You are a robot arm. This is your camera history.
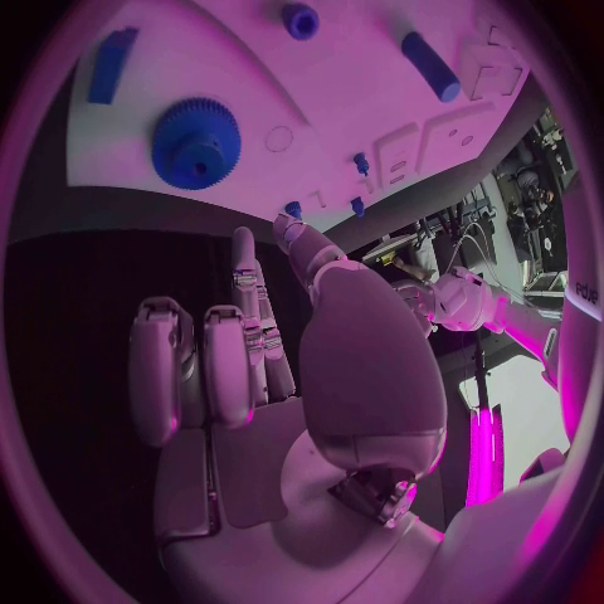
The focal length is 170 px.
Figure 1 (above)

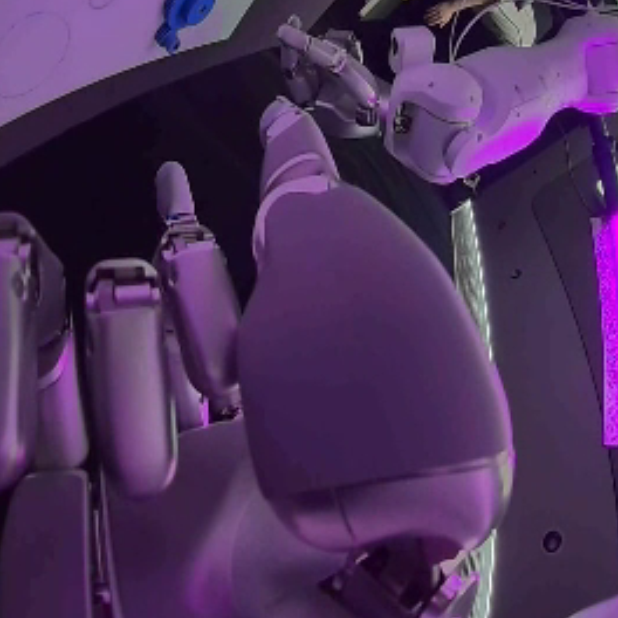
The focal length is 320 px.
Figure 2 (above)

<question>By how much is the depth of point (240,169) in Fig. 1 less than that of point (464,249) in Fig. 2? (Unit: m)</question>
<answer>2.218m</answer>
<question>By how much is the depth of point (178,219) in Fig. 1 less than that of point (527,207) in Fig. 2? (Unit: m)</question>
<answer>1.873m</answer>
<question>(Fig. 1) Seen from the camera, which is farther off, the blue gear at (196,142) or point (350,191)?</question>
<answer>point (350,191)</answer>
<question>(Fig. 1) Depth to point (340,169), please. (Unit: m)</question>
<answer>0.174m</answer>
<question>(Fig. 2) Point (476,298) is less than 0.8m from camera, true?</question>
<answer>no</answer>
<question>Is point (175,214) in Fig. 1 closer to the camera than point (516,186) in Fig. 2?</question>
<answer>yes</answer>
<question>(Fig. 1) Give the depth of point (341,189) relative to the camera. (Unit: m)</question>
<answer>0.218m</answer>
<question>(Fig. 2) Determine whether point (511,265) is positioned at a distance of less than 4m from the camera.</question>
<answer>yes</answer>
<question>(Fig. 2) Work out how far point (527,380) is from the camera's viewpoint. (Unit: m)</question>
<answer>1.416m</answer>
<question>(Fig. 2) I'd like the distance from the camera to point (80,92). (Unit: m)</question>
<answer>0.202m</answer>
